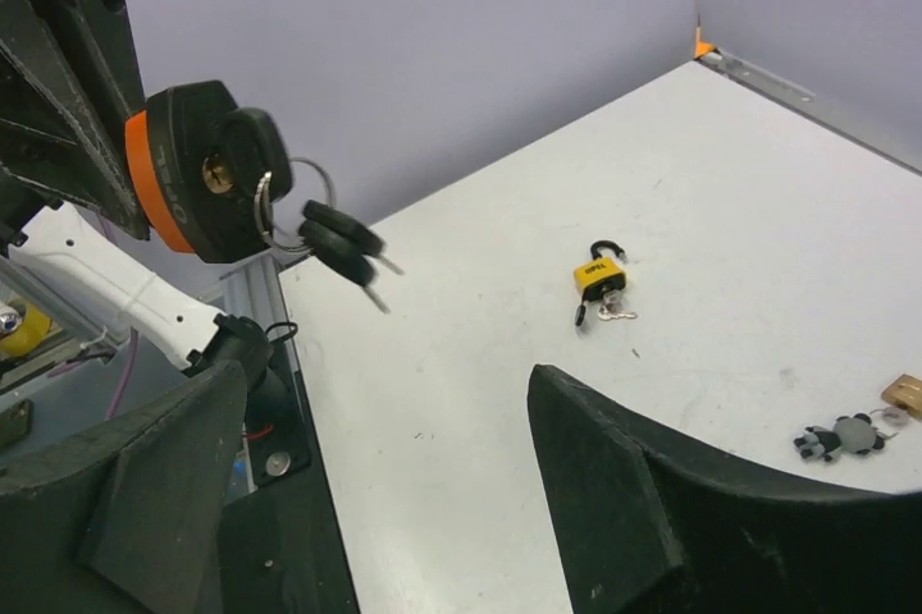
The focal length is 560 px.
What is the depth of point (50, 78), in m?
0.179
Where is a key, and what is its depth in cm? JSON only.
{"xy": [315, 233], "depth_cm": 15.0}
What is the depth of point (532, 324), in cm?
62.9
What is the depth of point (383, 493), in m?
0.565
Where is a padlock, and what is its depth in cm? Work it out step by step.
Pixel: (598, 275)
Endpoints: (576, 283), (625, 283)
Apparent size = 625 − 576 = 49 px
True size ≈ 5.1 cm
Distance from the camera = focal length × true size ÷ apparent size = 560 × 5.1 ÷ 49 = 58.3 cm
